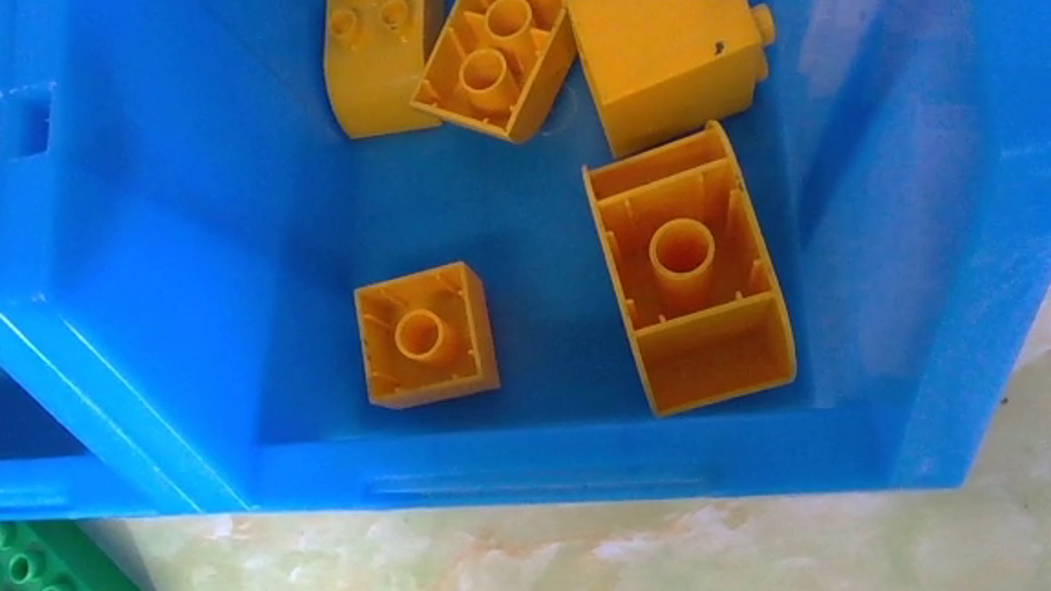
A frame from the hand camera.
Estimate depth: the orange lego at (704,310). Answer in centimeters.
Approximately 16.0 centimeters.
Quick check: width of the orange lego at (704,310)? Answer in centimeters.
Roughly 3.2 centimeters.
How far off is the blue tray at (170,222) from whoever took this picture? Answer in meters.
0.142 meters.
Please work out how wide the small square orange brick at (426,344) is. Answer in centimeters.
Close to 3.4 centimeters.
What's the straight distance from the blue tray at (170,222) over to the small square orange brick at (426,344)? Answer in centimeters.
Somewhere around 7.4 centimeters.
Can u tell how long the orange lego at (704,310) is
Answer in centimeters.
6.1 centimeters or so.
